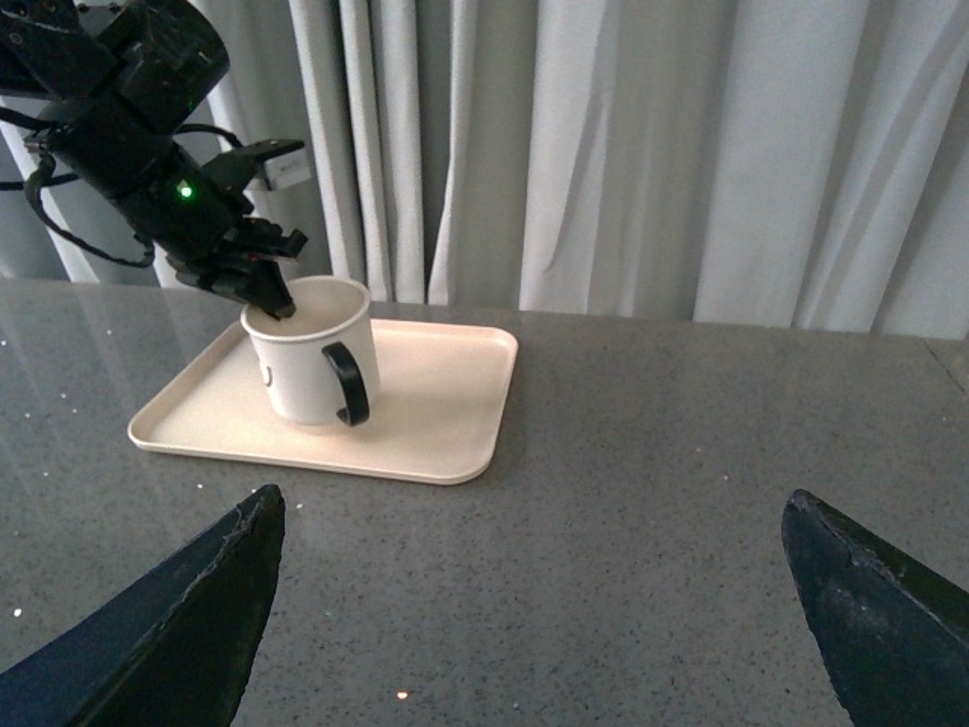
[INFO] fingertips → the mug: 35.1 cm
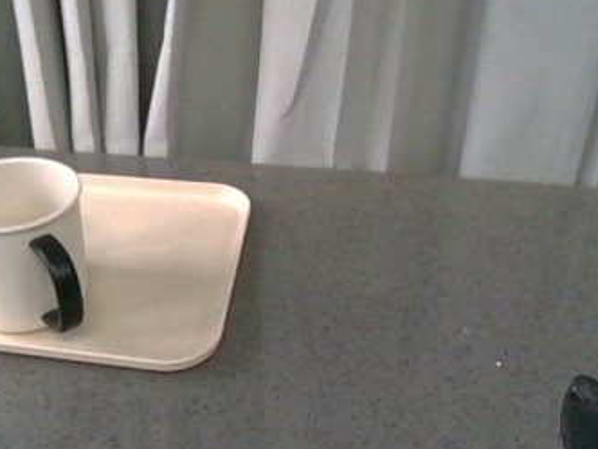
[INFO] fingertips → the mug: 35.7 cm
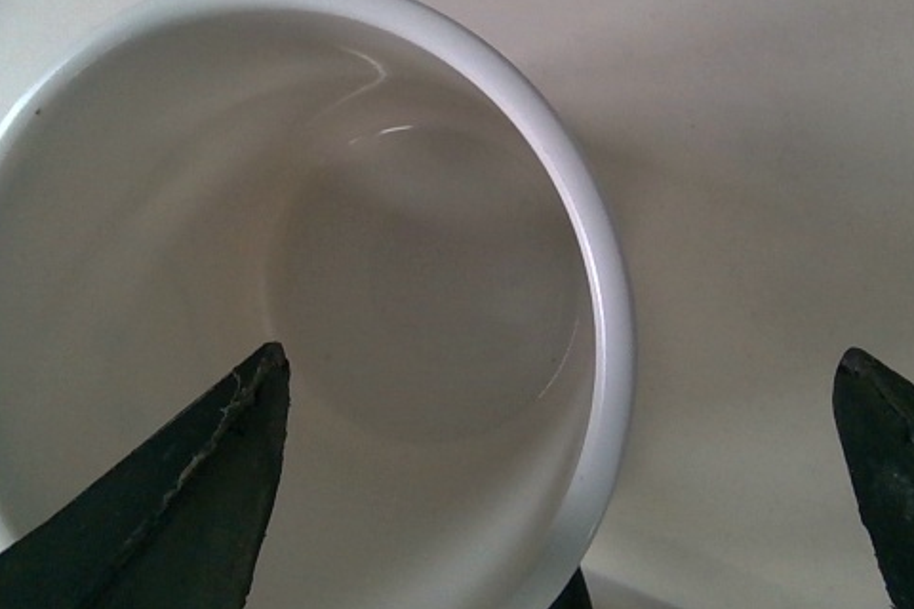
[INFO] fingertips → the mug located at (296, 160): 9.9 cm
